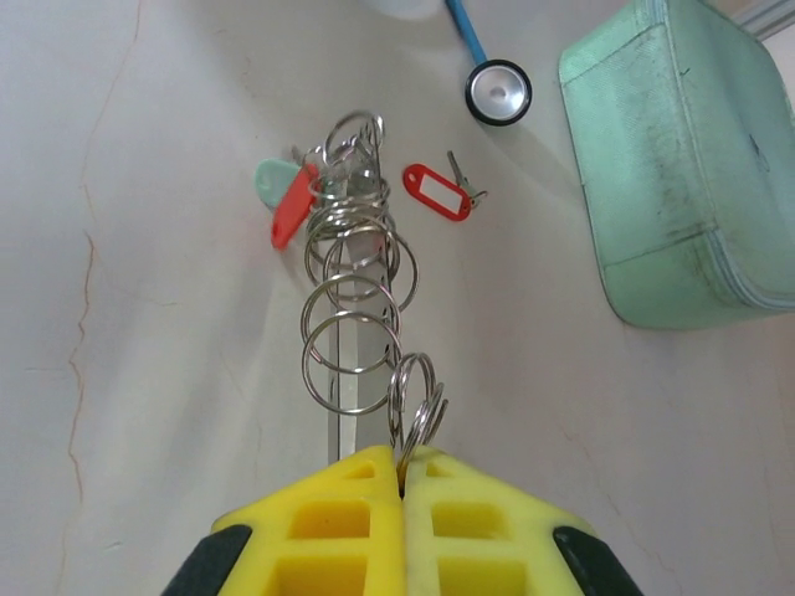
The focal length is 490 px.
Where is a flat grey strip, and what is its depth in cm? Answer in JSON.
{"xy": [352, 404], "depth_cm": 23.3}
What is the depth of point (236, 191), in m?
0.224
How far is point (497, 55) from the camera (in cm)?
36.8
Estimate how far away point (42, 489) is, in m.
0.161
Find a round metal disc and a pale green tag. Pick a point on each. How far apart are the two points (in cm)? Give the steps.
Round metal disc: pixel (497, 90), depth ≈ 33.2 cm
Pale green tag: pixel (268, 183), depth ≈ 23.5 cm
Gap in the image plane ≈ 15.7 cm
Depth gap = 33.2 - 23.5 = 9.7 cm
Distance = √(gap in the image plane² + depth gap²) = √(15.7² + 9.7²) = 18.5 cm
